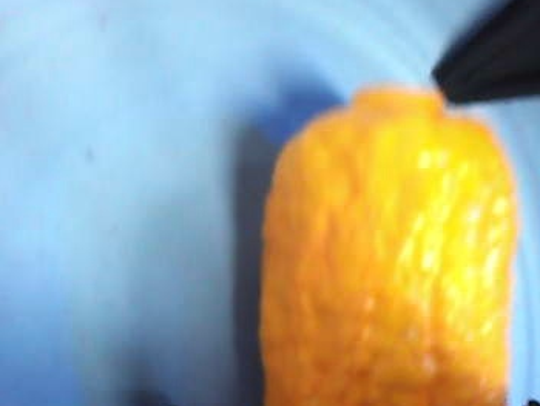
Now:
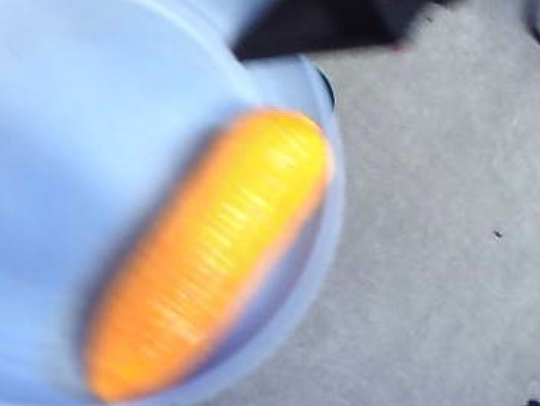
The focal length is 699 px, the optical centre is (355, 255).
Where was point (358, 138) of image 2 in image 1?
hidden
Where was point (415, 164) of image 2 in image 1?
hidden
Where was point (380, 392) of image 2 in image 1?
hidden
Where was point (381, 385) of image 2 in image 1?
hidden
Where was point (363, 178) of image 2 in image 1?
hidden
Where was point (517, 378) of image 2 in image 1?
out of view
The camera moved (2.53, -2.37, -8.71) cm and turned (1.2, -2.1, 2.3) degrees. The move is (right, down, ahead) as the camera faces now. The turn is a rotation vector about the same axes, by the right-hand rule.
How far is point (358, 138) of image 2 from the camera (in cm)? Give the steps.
Same point in image 1: hidden, so can't triangulate
Estimated depth ~ 41.5 cm
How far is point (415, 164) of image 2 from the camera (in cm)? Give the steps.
Same point in image 1: hidden, so can't triangulate
Estimated depth ~ 42.6 cm
